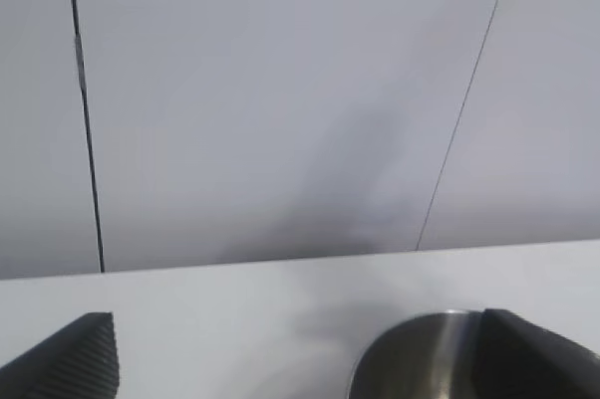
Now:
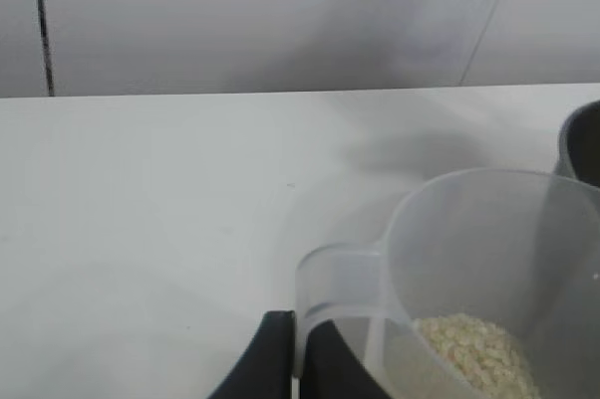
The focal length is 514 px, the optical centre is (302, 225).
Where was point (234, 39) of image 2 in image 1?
[225, 214]
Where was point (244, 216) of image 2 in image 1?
[191, 363]
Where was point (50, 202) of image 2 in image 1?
hidden
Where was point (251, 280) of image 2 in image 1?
out of view
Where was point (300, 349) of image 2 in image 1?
on the gripper
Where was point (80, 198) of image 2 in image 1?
hidden
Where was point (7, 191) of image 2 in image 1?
hidden
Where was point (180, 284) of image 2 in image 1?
out of view
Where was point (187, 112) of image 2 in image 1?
[172, 282]
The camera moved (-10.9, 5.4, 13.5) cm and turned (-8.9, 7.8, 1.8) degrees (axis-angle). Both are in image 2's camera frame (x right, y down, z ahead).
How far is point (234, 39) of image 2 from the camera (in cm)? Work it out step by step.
In image 1: (225, 214)
Lens distortion: small
Without the rotation = (225, 214) rotated by (8.9, -7.8, -1.8) degrees = (148, 135)
Disparity in y = 135 − 39 = 96 px
Pixels from centre = 135 − 225 = -90 px
Depth = (focal length × move down − pixels from centre × move ahead) / disparity = (514 × 5.4 − (-90) × 13.5) / 96 = (2775.6 − (-1215)) / 96 = 3990.6 / 96 = 41.6 cm
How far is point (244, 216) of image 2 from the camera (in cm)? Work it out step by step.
In image 1: (191, 363)
Lens distortion: small
Without the rotation = (191, 363) rotated by (8.9, -7.8, -1.8) degrees = (123, 288)
Disparity in x = 123 − 244 = -121 px
Pixels from centre = 123 − 302 = -179 px
Depth = (focal length × move right − pixels from centre × move ahead) / disparity = (514 × (-10.9) − (-179) × 13.5) / (-121) = (-5602.6 − (-2416.5)) / (-121) = -3186.1 / (-121) = 26.3 cm
